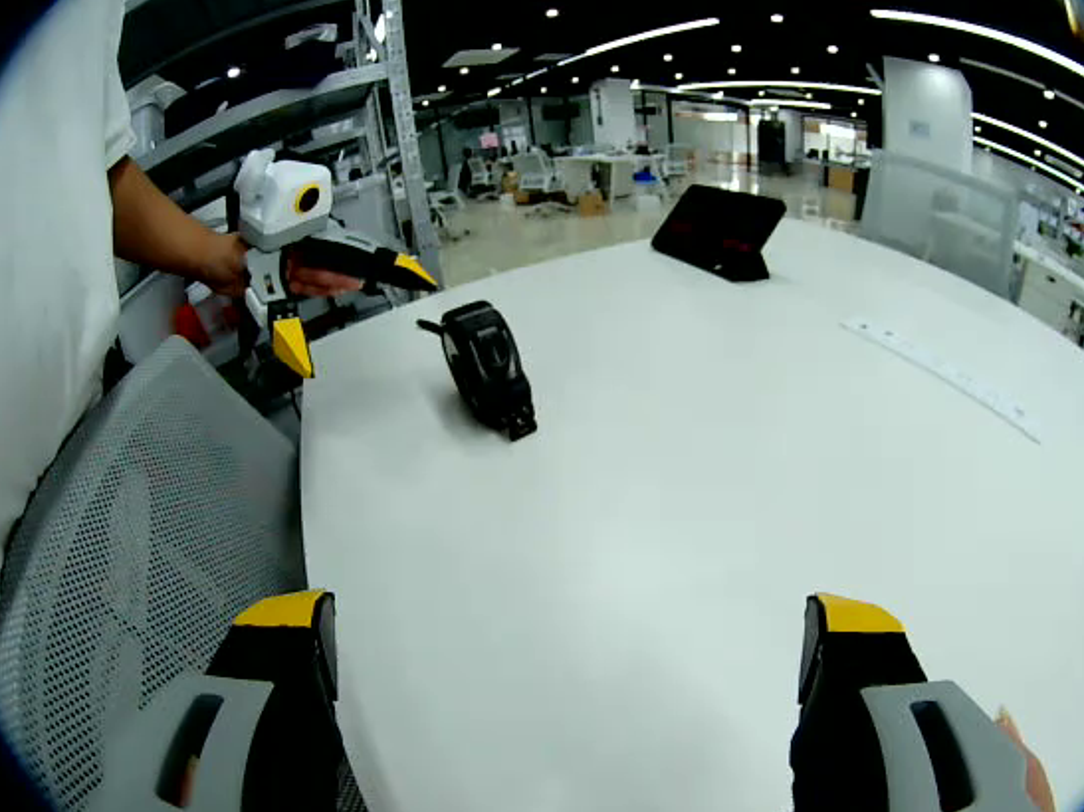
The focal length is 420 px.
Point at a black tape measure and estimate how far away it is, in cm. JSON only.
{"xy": [478, 343], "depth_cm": 30.6}
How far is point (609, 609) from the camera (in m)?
0.20
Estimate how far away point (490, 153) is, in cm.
498.4
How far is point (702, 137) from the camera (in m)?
4.79
